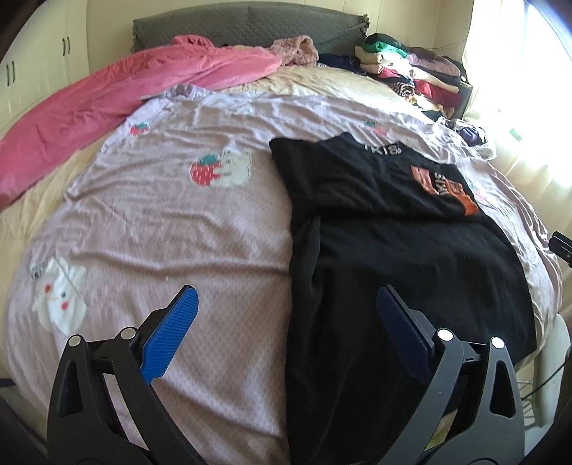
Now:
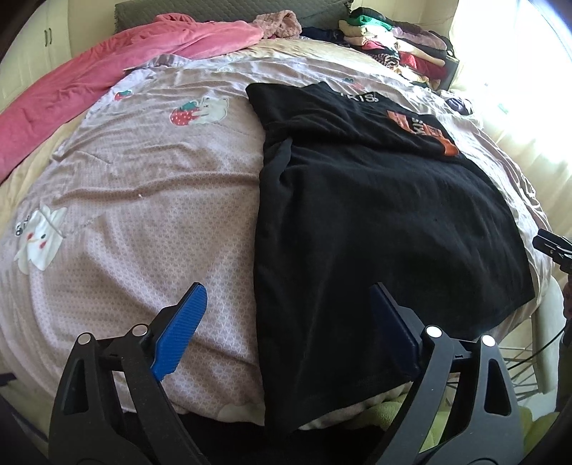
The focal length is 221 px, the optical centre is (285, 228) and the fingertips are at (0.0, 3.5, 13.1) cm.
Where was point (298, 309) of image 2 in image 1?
[322, 398]
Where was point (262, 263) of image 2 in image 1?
[293, 364]
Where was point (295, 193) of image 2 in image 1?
[325, 294]
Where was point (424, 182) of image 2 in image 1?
[444, 261]
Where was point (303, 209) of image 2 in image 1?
[332, 312]
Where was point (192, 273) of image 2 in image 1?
[228, 369]
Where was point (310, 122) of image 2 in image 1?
[338, 197]
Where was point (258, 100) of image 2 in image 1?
[283, 162]
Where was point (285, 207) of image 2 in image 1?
[316, 312]
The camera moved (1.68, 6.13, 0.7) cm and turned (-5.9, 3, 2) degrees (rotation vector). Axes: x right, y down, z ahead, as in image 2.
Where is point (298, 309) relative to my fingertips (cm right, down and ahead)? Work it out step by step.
In image 1: (322, 398)
Lens distortion: too large to triangulate
Depth by eye ≈ 12.9 cm
Right of the camera ≈ 0.8 cm
Down from the camera ≈ 5.0 cm
From the fingertips = (right, down, depth) - fingertips = (0.8, 5.0, 12.9) - (0.0, 3.5, 13.1) = (0.8, 1.5, -0.2) cm
Between the fingers? maybe
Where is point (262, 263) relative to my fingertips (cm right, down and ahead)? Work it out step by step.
In image 1: (293, 364)
Lens distortion: too large to triangulate
Depth by eye ≈ 14.0 cm
Right of the camera = (x - centre x) * depth / focal length = (262 - 285) * 14.0 / 221 = -1.5 cm
Down from the camera = (y - centre y) * depth / focal length = (263 - 228) * 14.0 / 221 = 2.2 cm
From the fingertips = (right, down, depth) - fingertips = (-1.5, 2.2, 14.0) - (0.0, 3.5, 13.1) = (-1.5, -1.3, 0.9) cm
Between the fingers? maybe
